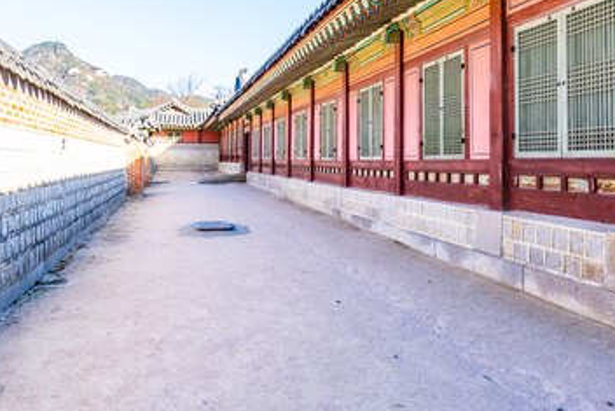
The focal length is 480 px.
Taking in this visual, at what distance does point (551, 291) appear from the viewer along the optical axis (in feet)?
14.3

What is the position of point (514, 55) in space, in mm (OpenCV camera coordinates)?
(2189, -1594, 4913)

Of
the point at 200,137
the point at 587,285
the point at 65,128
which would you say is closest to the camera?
the point at 587,285

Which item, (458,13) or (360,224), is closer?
(458,13)

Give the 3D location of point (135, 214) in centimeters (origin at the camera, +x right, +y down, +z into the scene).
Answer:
(-383, 15, 1095)

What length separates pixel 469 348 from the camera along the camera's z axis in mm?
3386

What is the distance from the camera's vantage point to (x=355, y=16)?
659 cm

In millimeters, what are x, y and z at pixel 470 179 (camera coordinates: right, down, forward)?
(1999, -338, 5837)

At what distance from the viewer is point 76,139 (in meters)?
7.75

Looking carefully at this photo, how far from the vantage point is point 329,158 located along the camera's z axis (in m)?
11.2

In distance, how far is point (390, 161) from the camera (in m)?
8.00

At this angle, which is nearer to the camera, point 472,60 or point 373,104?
point 472,60

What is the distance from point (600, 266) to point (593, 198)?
0.62m

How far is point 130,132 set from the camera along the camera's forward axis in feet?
50.5

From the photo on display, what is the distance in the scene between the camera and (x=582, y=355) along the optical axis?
10.6 feet

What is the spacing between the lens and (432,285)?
16.3 feet

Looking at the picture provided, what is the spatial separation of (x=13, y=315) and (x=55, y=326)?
22.1 inches

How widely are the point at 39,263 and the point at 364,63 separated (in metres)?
6.32

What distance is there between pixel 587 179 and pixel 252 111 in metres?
17.1

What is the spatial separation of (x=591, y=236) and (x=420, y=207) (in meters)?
2.93

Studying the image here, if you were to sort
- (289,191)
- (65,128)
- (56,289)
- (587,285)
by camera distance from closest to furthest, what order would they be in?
(587,285), (56,289), (65,128), (289,191)

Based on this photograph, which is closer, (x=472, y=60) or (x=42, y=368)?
(x=42, y=368)

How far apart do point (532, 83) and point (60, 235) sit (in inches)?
235
